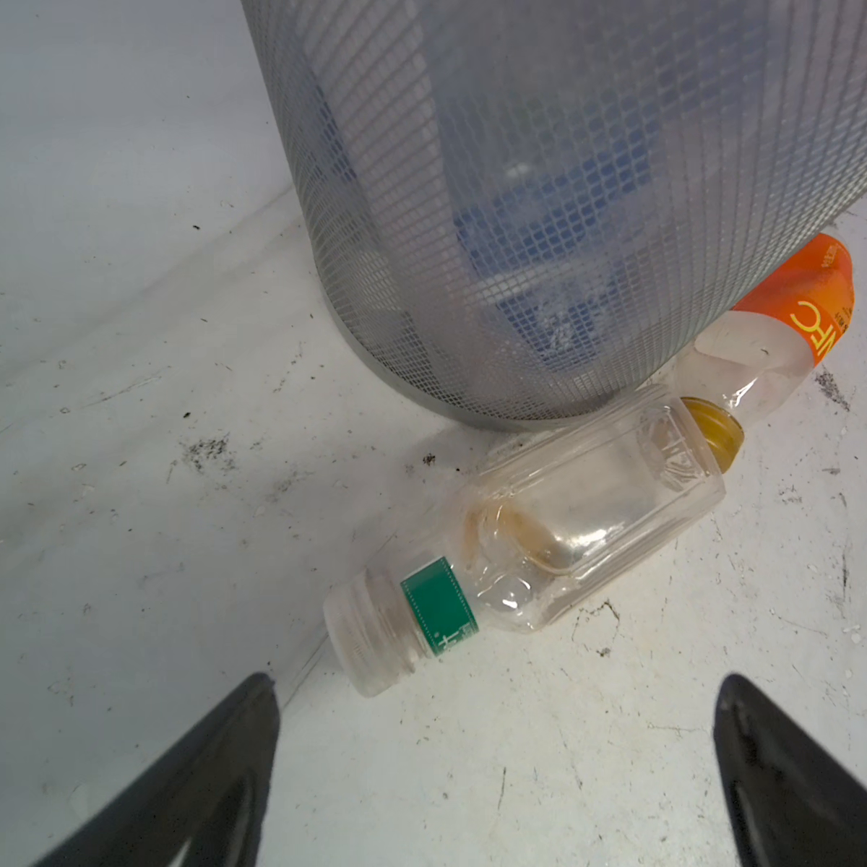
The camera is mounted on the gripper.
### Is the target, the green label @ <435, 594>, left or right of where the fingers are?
The lateral correction needed for the green label @ <435, 594> is to the left.

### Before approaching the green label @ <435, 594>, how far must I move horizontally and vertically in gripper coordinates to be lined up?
The sideways and vertical offset from the gripper's axis to the green label @ <435, 594> is 2.3 cm to the left and 4.3 cm down.

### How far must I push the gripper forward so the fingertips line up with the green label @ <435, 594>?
In the pointing direction, the distance still to close between the jaws and the green label @ <435, 594> is 7.2 cm.

